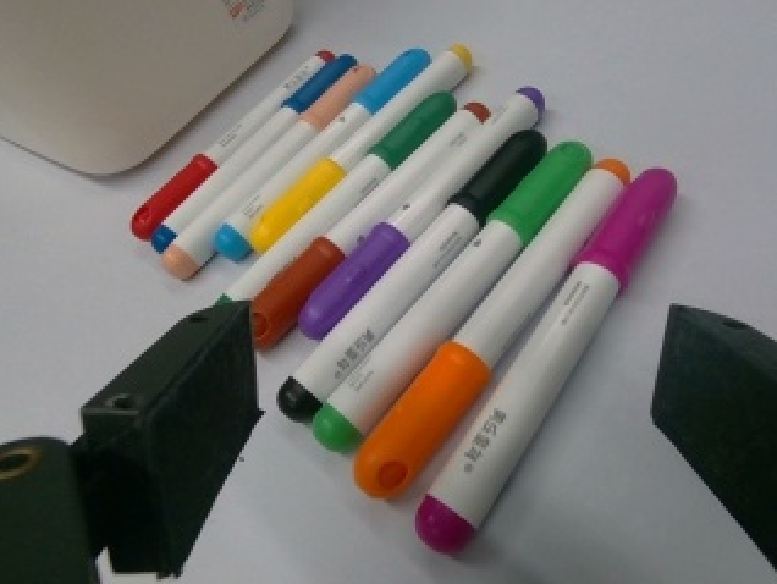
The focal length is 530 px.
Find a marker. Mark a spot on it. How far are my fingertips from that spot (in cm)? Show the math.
Where the fingertips would meet: pixel (444, 332), depth ≈ 11.2 cm
Marker: pixel (465, 489), depth ≈ 13.2 cm
Forward = object depth − fingertip depth = 13.2 − 11.2 = 2.0 cm
Right of the fingertips ≈ 0.7 cm
Down from the fingertips ≈ 4.1 cm
Straight-line distance = √(forward² + right² + down²) = √(2.0² + 0.7² + 4.1²) = 4.6 cm
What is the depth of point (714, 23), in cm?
22.6
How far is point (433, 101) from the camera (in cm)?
22.4
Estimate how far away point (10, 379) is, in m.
0.21
